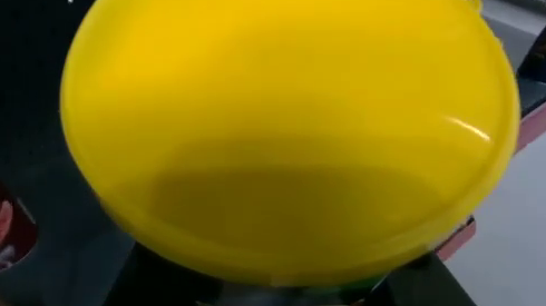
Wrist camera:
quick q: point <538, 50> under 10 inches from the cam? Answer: No.
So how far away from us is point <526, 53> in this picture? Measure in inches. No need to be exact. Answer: 22 inches.
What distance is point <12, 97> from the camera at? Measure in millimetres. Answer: 367 millimetres.
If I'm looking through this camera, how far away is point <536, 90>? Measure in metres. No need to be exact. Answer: 0.53 metres.
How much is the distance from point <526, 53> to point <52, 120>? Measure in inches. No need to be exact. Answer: 26 inches.
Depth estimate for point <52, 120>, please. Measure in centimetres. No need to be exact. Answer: 40 centimetres.
